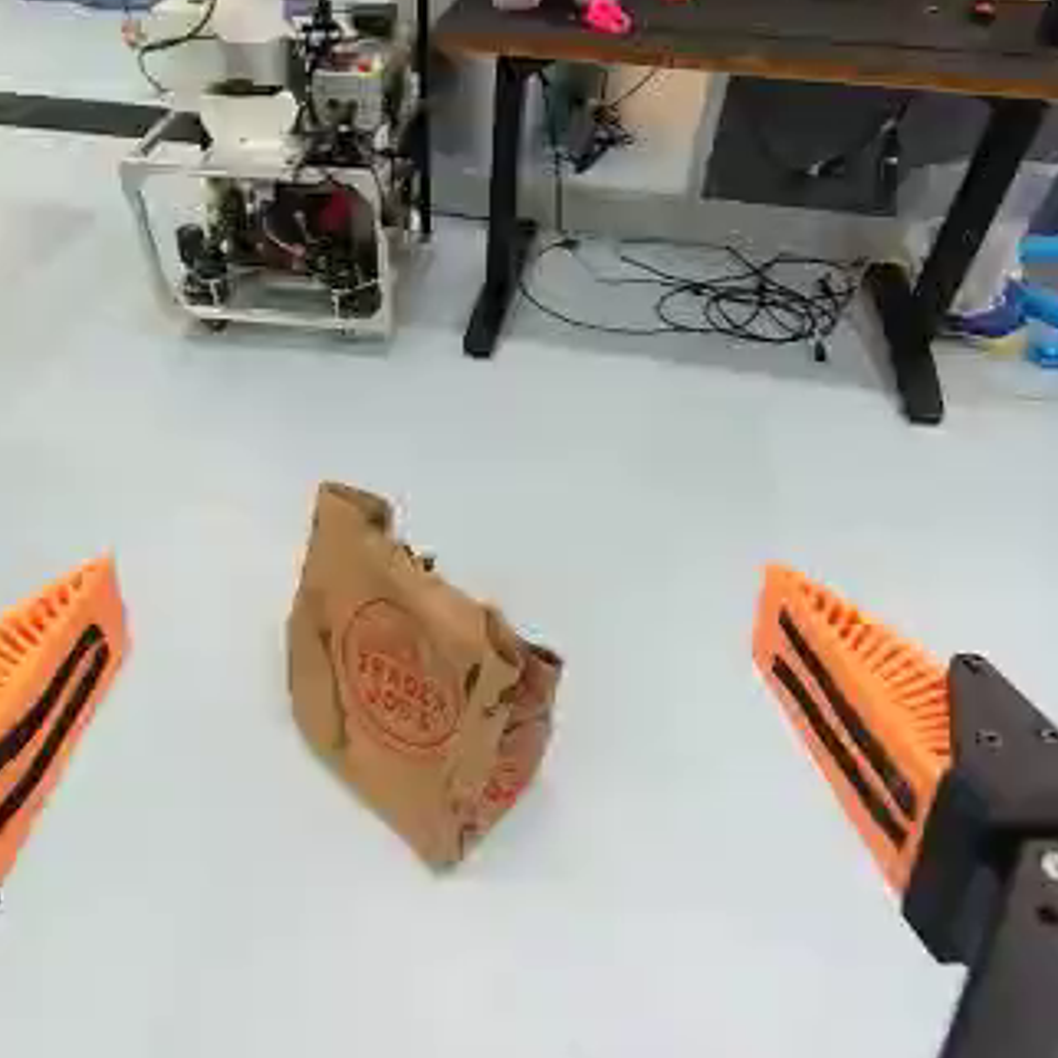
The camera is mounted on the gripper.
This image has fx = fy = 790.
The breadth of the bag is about 0.34 meters.
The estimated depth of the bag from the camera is 0.85 meters.
